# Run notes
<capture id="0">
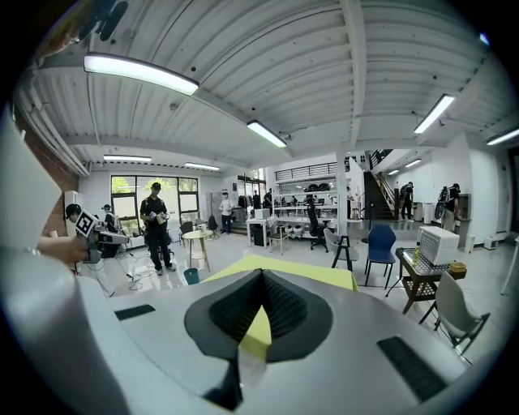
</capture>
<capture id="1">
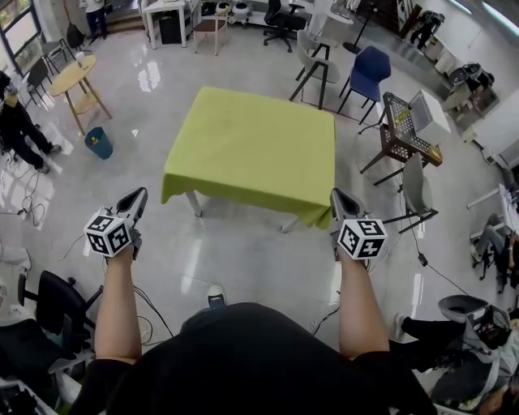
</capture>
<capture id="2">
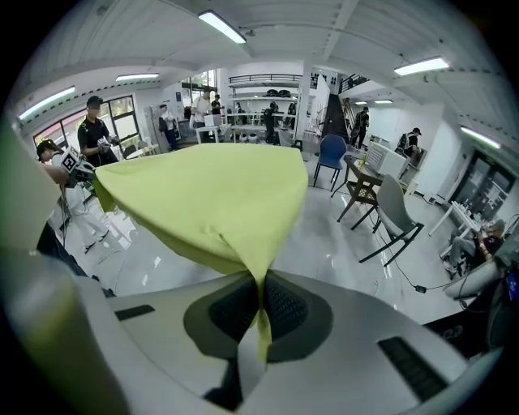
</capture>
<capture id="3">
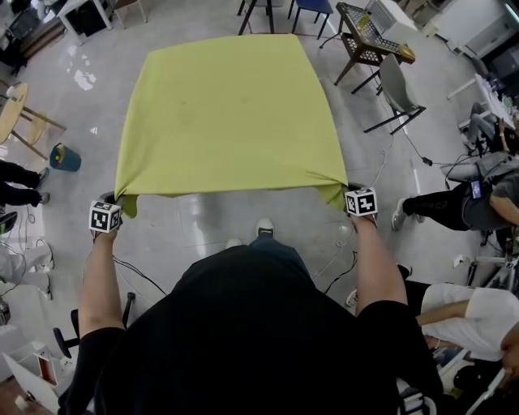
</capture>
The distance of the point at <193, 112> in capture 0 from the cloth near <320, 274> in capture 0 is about 12.2 ft.
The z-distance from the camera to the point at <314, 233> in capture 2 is 5.7 ft.
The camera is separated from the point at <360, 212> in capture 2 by 6.8 ft.
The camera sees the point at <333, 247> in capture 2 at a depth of 5.1 ft.
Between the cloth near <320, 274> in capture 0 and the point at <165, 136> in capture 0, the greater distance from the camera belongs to the point at <165, 136> in capture 0.
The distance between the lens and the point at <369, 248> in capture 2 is 4.8 ft.
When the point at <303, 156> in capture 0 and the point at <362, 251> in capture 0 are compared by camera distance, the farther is the point at <303, 156> in capture 0.
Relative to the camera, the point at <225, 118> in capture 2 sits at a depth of 13.4 ft.
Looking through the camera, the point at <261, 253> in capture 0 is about 13.2 ft away.
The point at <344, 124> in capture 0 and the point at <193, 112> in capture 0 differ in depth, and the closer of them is the point at <193, 112> in capture 0.
